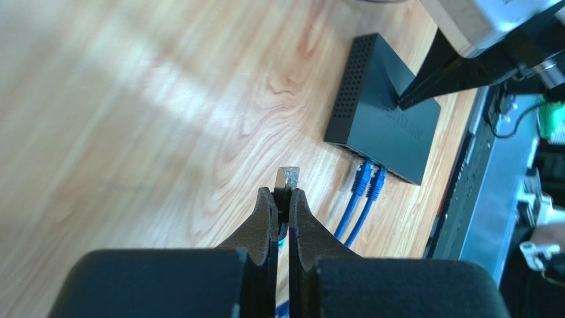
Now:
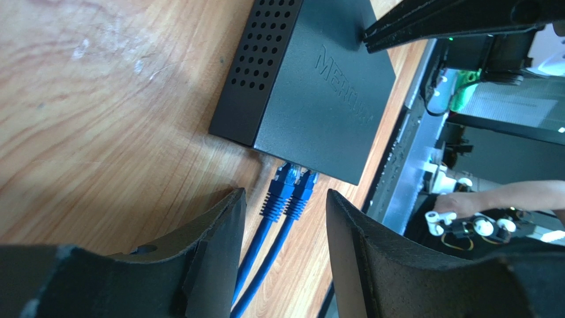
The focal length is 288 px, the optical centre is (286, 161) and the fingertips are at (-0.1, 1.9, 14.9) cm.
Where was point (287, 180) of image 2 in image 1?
[366, 170]
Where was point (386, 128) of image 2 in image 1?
[449, 150]
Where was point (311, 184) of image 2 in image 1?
[383, 177]
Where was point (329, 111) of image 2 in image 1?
[388, 128]
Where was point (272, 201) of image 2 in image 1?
[357, 182]
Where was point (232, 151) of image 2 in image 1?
[335, 152]
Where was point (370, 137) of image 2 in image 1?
[424, 150]
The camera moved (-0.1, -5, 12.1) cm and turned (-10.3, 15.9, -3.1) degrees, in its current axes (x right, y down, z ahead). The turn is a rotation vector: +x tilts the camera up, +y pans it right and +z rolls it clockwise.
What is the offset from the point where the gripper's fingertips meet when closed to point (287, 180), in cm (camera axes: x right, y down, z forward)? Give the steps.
In image 1: (366, 170)
Lens distortion: small
Corrected for the turn = (366, 170) rotated by (10.3, -15.9, 3.1) degrees = (285, 120)
Shift in y = 120 - 180 = -60 px
Pixels from centre = 120 - 161 = -41 px
Depth = (focal length × move down - pixels from centre × move ahead) / shift = (288 × (-5) - (-41) × 12.1) / (-60) = (-1440 - (-496.1)) / (-60) = -943.9 / (-60) = 15.7 cm
Right of the camera = (x - centre x) × depth / focal length = (287 - 286) × 15.7 / 288 = 0.1 cm
Down from the camera = (y - centre y) × depth / focal length = (180 - 161) × 15.7 / 288 = 1.0 cm
Offset = (right, down, depth) - fingertips = (0.1, 1.0, 15.7) - (-0.1, 1.9, 14.9) = (0.2, -0.9, 0.8) cm
Between the fingers? maybe
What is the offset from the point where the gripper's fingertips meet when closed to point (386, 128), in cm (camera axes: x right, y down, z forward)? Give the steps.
In image 1: (449, 150)
Lens distortion: small, but there's too little parallax to triangulate reliably
Estimated depth ≈ 37.0 cm
Right of the camera = (x - centre x) × depth / focal length = (386 - 286) × 37.0 / 288 = 12.8 cm
Down from the camera = (y - centre y) × depth / focal length = (128 - 161) × 37.0 / 288 = -4.2 cm
Offset = (right, down, depth) - fingertips = (12.8, -4.2, 37.0) - (-0.1, 1.9, 14.9) = (12.9, -6.1, 22.1) cm
Between the fingers? no
